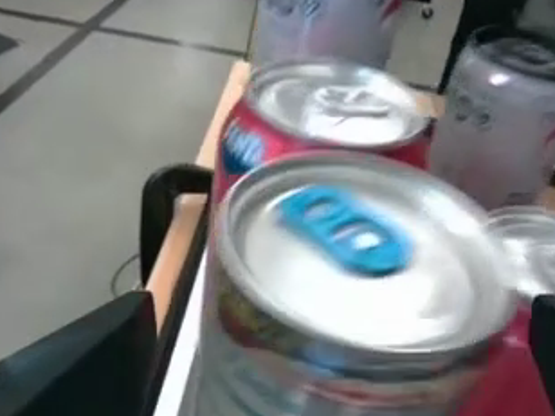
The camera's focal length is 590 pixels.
**Question:** After a vertical flip (top swapped with bottom), which half of the image would the blue pull-tab be in, right or left?
**Answer:** right

**Question:** Does moving the blue pull-tab to the image centre require increasing its x-coordinate?
**Answer:** no

